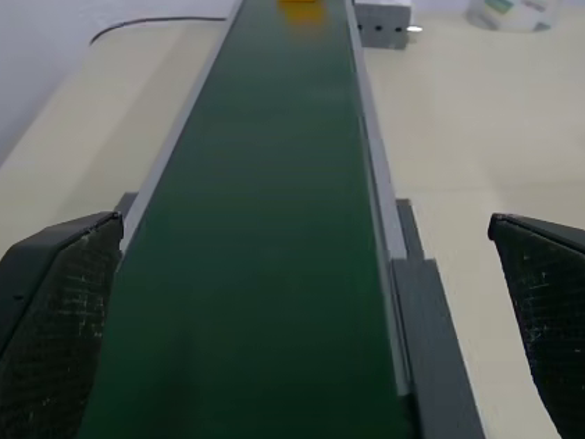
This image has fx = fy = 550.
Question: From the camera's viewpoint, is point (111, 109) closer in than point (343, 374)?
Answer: nope

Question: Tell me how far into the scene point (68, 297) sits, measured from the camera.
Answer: Its depth is about 77 millimetres.

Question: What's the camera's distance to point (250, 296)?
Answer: Estimated at 149 millimetres.

